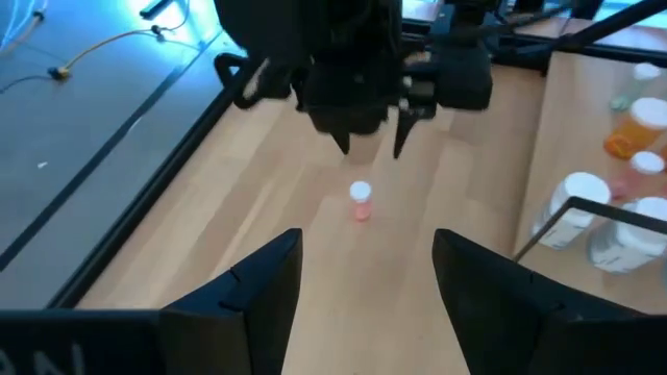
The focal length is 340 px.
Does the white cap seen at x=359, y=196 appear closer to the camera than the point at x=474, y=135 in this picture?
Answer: Yes
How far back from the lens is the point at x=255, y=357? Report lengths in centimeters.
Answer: 7.1 centimeters
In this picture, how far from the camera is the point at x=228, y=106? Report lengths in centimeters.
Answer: 61.3 centimeters
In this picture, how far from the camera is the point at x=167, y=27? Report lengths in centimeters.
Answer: 239.7 centimeters
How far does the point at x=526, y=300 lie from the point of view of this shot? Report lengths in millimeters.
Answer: 63 millimeters
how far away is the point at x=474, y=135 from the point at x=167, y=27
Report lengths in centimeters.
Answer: 259.0 centimeters
